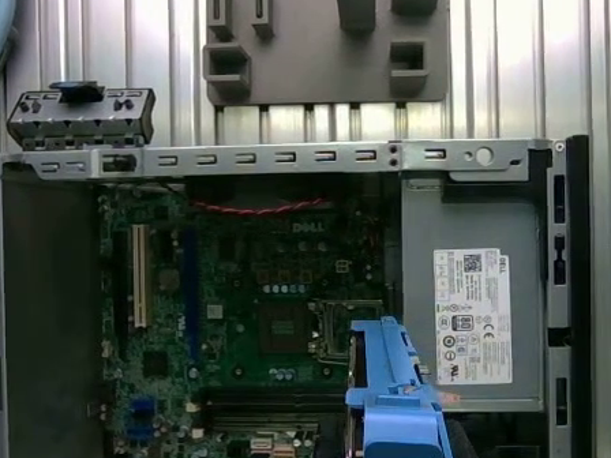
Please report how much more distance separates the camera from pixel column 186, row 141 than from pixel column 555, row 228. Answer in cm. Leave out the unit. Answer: 20.4
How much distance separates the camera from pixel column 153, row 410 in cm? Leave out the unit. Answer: 46.8
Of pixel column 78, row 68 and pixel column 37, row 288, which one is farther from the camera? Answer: pixel column 78, row 68
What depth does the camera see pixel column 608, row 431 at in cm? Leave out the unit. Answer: 43.8
